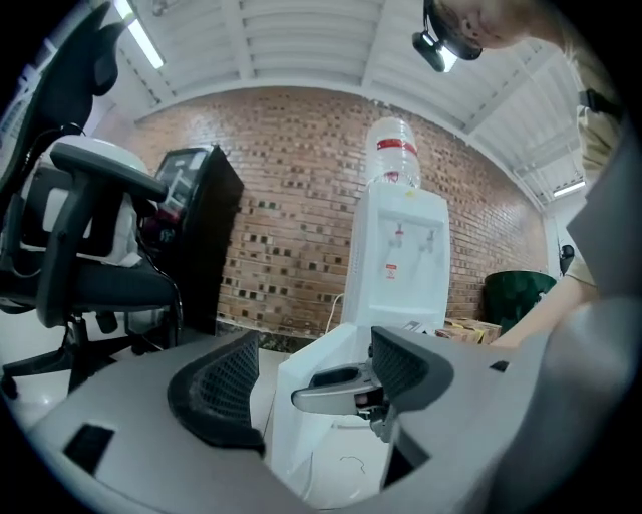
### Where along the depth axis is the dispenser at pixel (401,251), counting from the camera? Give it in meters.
0.431 meters

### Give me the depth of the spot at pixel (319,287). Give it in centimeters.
92.0 centimeters

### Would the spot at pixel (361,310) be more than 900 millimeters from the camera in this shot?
No

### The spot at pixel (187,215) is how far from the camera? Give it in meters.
0.509 meters

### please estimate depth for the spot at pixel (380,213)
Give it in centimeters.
42.8 centimeters

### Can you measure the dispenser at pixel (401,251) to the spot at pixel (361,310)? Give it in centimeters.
21.7 centimeters

